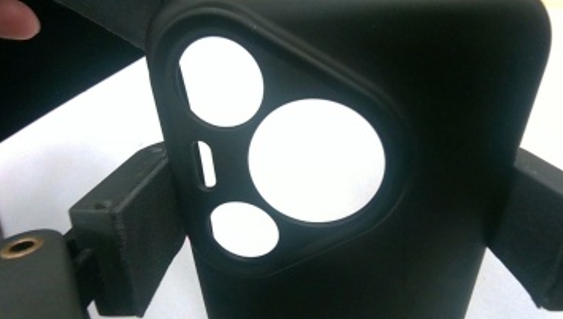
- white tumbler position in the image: not in this picture
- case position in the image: [441, 172]
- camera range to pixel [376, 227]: 3.0 inches
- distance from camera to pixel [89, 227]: 2.5 inches
